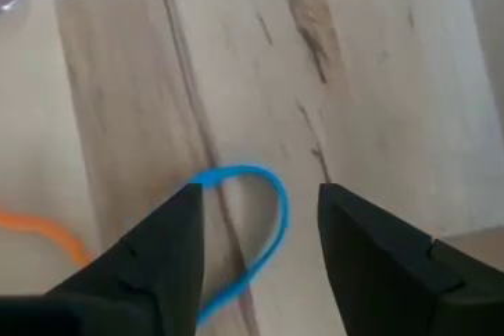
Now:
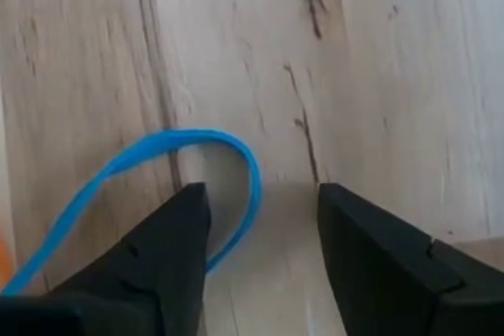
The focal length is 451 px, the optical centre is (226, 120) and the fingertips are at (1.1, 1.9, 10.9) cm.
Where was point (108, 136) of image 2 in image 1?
[166, 174]
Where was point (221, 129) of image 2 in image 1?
[254, 163]
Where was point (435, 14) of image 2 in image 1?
[416, 55]
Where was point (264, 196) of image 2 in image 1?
[292, 210]
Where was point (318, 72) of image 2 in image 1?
[327, 111]
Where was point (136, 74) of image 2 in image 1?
[183, 124]
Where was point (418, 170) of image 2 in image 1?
[412, 179]
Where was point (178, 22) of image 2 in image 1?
[212, 82]
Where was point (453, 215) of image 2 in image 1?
[443, 214]
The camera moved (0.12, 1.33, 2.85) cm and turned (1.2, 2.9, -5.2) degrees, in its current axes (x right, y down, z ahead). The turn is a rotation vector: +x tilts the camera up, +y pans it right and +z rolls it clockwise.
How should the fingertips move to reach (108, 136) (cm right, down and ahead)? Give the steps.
Same point in image 1: (166, 174)
Lens distortion: small
Without the rotation = (166, 174) rotated by (-1.2, -2.9, 5.2) degrees = (137, 177)
Disparity in y = 177 − 136 = 41 px
Pixels from centre = 177 − 120 = 57 px
Depth = (focal length × move down − pixels from centre × move ahead) ÷ disparity = (451 × 1.33 − 57 × 2.85) ÷ 41 = (599.83 − 162.45) ÷ 41 = 437.38 ÷ 41 = 10.7 cm
Right of the camera = (x − centre x) × depth ÷ focal length = (108 − 226) × 10.7 ÷ 451 = -2.8 cm
Down from the camera = (y − centre y) × depth ÷ focal length = (136 − 120) × 10.7 ÷ 451 = 0.4 cm
From the fingertips = (right, down, depth) − fingertips = (-2.8, 0.4, 10.7) − (1.1, 1.9, 10.9) = (-3.9, -1.5, -0.2) cm
Would the fingertips close on that exact spot? maybe
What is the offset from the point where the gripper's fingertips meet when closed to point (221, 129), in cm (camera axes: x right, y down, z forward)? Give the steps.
Same point in image 1: (254, 163)
Lens distortion: small
Without the rotation = (254, 163) rotated by (-1.2, -2.9, 5.2) degrees = (227, 174)
Disparity in y = 174 − 129 = 45 px
Pixels from centre = 174 − 120 = 54 px
Depth = (focal length × move down − pixels from centre × move ahead) ÷ disparity = (451 × 1.33 − 54 × 2.85) ÷ 45 = (599.83 − 153.9) ÷ 45 = 445.93 ÷ 45 = 9.9 cm
Right of the camera = (x − centre x) × depth ÷ focal length = (221 − 226) × 9.9 ÷ 451 = -0.1 cm
Down from the camera = (y − centre y) × depth ÷ focal length = (129 − 120) × 9.9 ÷ 451 = 0.2 cm
From the fingertips = (right, down, depth) − fingertips = (-0.1, 0.2, 9.9) − (1.1, 1.9, 10.9) = (-1.2, -1.7, -1.0) cm
Would the fingertips close on that exact spot? no
